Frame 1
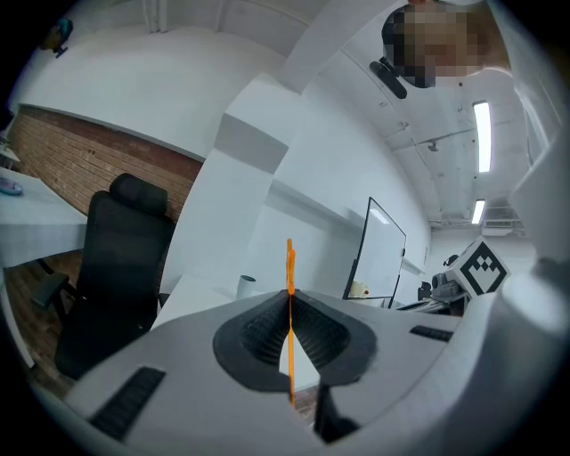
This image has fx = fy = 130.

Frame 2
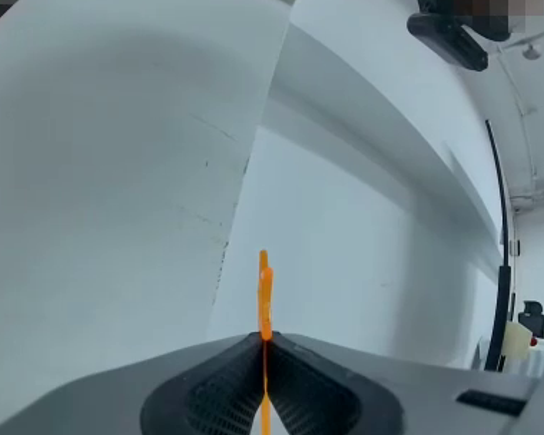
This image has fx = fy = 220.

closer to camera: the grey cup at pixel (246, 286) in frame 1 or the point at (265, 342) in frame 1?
The point at (265, 342) in frame 1
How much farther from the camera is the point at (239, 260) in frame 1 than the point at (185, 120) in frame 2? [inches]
20.4 in
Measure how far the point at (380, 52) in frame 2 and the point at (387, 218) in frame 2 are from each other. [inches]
20.4 in
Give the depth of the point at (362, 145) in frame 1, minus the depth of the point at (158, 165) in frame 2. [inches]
46.2 in
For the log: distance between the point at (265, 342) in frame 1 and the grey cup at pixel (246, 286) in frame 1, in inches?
22.0 in
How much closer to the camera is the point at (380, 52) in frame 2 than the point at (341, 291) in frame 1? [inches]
33.0 in
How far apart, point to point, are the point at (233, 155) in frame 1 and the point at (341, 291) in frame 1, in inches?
63.8 in
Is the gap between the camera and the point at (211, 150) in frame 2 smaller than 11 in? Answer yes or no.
Yes
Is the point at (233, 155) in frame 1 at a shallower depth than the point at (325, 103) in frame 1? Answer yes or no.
Yes
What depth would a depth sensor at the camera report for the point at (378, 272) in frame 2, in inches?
24.4 in
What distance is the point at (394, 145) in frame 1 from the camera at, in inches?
66.8 in
